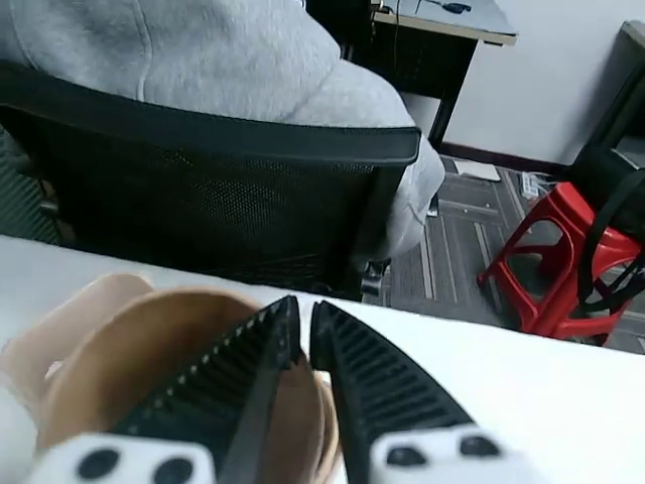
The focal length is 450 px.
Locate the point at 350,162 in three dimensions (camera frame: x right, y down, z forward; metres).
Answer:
(0.014, -0.061, 0.351)

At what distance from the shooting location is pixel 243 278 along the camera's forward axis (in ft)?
1.954

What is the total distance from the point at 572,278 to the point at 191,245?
3.191 feet

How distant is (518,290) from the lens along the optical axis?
125.8cm

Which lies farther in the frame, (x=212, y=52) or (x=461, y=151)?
(x=461, y=151)

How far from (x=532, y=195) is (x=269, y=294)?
1.556 metres

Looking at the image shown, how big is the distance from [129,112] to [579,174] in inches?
44.53

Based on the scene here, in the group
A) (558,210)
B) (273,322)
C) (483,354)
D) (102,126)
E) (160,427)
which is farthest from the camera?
(558,210)

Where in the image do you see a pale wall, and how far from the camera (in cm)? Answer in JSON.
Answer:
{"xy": [544, 91], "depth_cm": 166.0}

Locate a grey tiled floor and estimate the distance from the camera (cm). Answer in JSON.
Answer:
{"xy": [465, 262], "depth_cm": 142.0}

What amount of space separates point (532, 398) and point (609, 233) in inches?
31.81

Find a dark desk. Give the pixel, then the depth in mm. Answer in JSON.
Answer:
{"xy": [433, 50], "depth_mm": 1344}

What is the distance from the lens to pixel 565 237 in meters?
1.142

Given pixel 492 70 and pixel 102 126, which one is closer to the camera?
pixel 102 126

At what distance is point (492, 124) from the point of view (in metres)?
1.753

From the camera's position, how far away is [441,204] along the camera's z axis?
64.54 inches

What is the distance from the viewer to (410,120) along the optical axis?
1.657ft

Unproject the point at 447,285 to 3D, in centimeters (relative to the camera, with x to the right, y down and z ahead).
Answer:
(34.0, 12.8, 133.5)

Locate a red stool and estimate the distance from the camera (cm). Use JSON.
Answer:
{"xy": [561, 227], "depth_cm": 113.1}

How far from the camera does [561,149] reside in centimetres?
179.6

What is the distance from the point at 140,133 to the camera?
333mm
